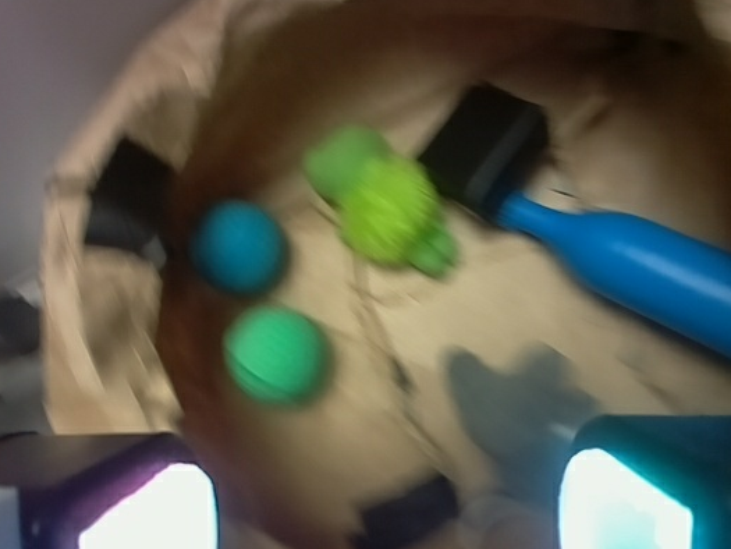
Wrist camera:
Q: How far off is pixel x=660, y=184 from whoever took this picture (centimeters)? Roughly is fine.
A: About 19 centimeters.
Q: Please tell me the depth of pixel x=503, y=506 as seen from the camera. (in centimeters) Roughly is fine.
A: 17 centimeters.
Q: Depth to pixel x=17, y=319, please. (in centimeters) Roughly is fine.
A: About 26 centimeters from the camera.
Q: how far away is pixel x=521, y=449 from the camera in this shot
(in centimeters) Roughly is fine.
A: It's about 17 centimeters away.
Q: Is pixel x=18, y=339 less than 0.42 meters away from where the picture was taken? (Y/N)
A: Y.
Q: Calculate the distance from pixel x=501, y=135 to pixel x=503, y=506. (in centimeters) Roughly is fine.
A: Approximately 14 centimeters.
